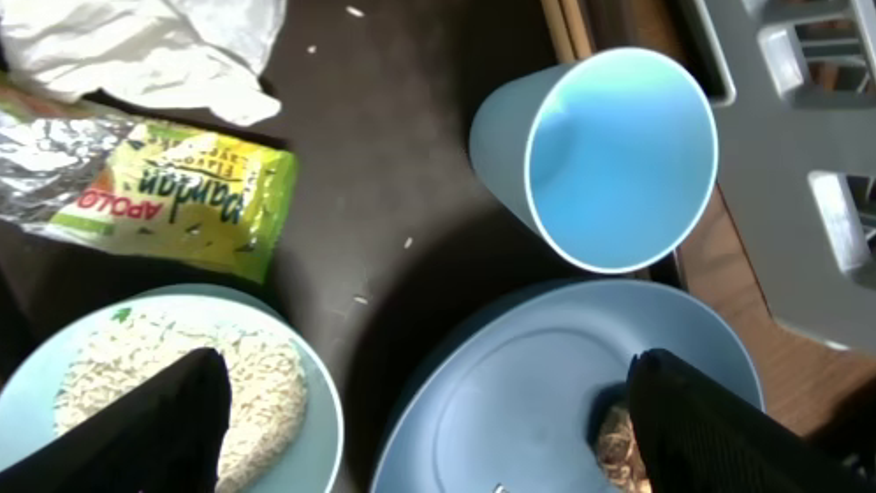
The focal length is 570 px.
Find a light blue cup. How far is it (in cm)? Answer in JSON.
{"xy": [614, 161], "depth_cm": 24.5}
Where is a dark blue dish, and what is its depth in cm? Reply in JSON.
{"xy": [572, 386], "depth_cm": 30.0}
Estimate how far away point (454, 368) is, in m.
0.268
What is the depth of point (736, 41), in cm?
24.6
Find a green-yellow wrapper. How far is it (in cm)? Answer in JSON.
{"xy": [113, 185], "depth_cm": 21.5}
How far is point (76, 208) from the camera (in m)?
0.208
